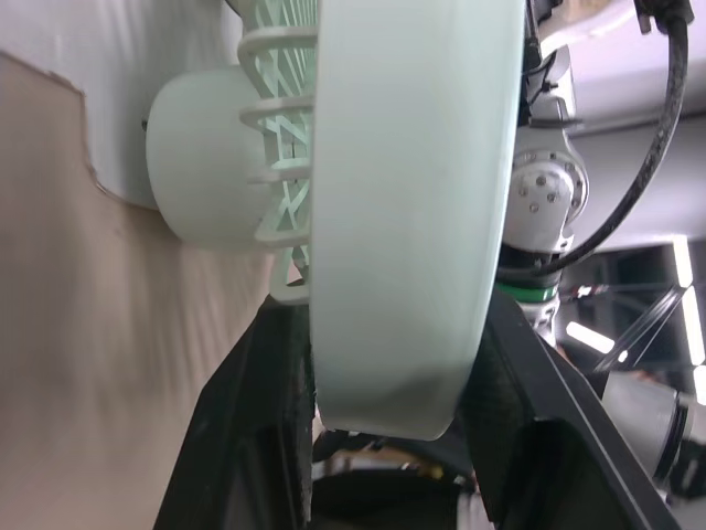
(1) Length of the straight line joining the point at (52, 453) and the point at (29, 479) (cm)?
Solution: Just about 0.5 cm.
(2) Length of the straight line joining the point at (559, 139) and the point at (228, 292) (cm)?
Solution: Just about 20.3 cm.
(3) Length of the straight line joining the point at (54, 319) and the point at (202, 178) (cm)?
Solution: Just about 4.8 cm.
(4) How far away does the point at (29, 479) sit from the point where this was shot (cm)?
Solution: It's about 7.4 cm away.
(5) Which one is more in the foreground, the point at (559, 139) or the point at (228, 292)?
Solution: The point at (228, 292), by the look of it.
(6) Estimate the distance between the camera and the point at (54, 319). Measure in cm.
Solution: 8.1 cm, roughly.
